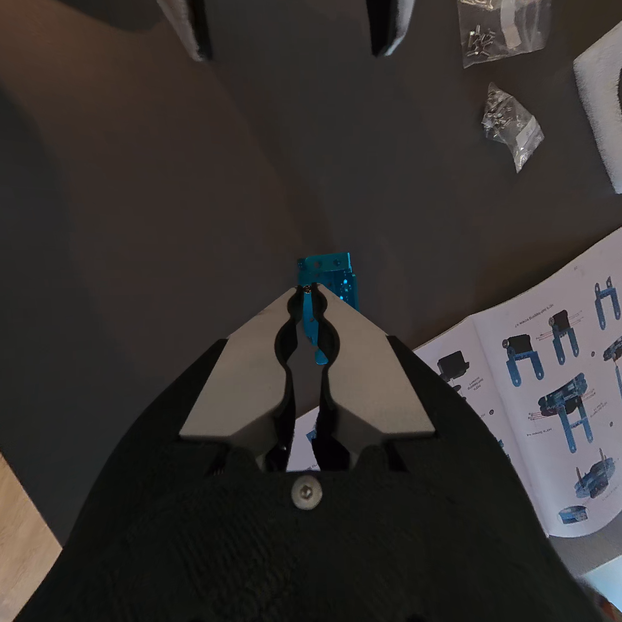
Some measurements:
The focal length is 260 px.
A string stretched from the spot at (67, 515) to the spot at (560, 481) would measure 43.0 cm.
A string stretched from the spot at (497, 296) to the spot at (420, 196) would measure 11.1 cm.
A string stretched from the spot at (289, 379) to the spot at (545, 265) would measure 26.5 cm.
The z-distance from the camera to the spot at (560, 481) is 26.0 cm.
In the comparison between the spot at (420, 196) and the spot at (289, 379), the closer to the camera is the spot at (289, 379).
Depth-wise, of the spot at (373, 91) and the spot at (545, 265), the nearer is the spot at (373, 91).
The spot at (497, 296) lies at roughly 22.5 cm from the camera.
